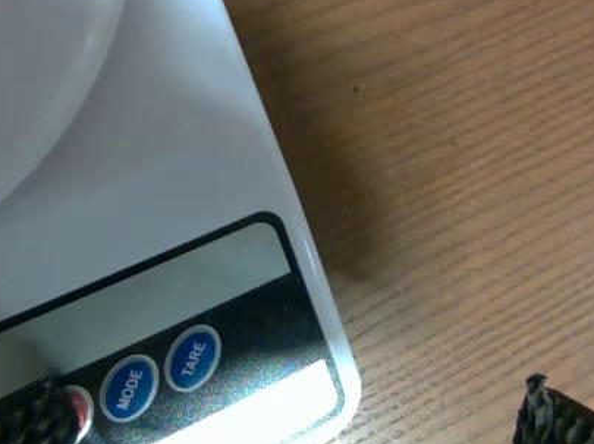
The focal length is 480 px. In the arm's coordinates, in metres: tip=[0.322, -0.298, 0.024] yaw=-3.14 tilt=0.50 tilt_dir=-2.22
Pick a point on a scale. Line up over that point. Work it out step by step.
Scale: at (100, 263)
Going straight down, the gripper lands at: (273, 388)
Gap right in the image ≈ -0.037 m
Gap up in the image ≈ 0.030 m
Image right, in the arm's axes = (cos(yaw), sin(yaw)) = (cos(-3.14), sin(-3.14)) = (-1.000, -0.002)
Image up, in the arm's axes = (-sin(yaw), cos(yaw)) = (0.002, -1.000)
Move = gap right × image right + gap up × image up = -0.037 × (-1.000, -0.002) + 0.030 × (0.002, -1.000) = (0.037, -0.030) m
Target = tip + move = (0.322, -0.298) + (0.037, -0.030) = (0.359, -0.328) m
Distance to move = √(0.037² + (-0.030)²) = 0.048 m
Lined up before the move (within 0.02 m)? 0.048 ≥ 0.02, so no
